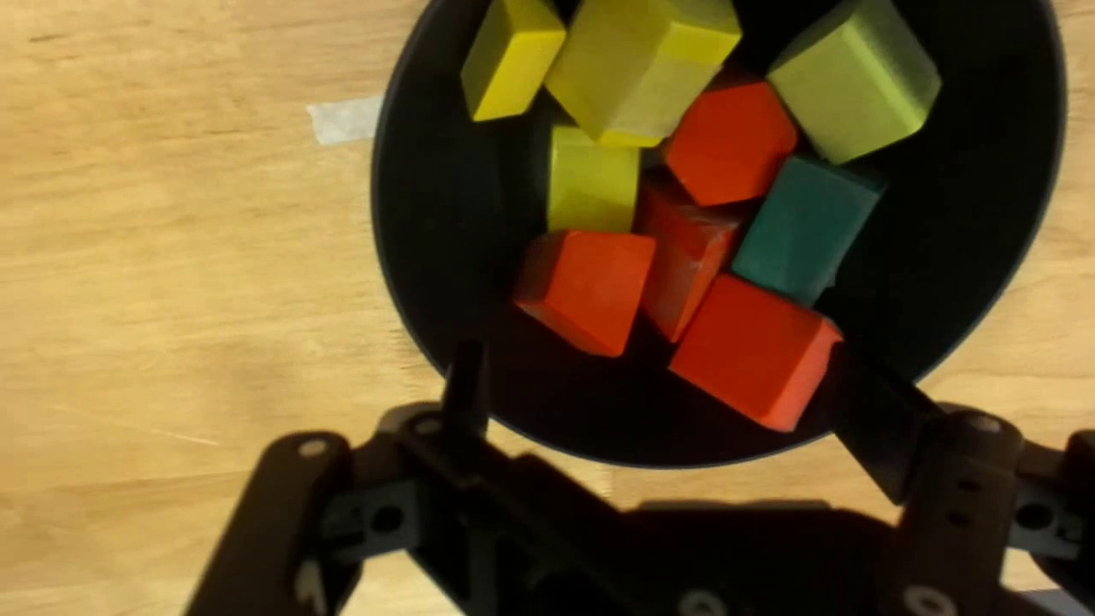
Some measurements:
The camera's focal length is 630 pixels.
Based on the photo, the length of the green block @ (x=804, y=226) is estimated at 41 mm.
A grasp on the green block @ (x=804, y=226) requires a jaw opening of about 28 mm.
The photo places the yellow block @ (x=593, y=183) at a depth of 199 mm.
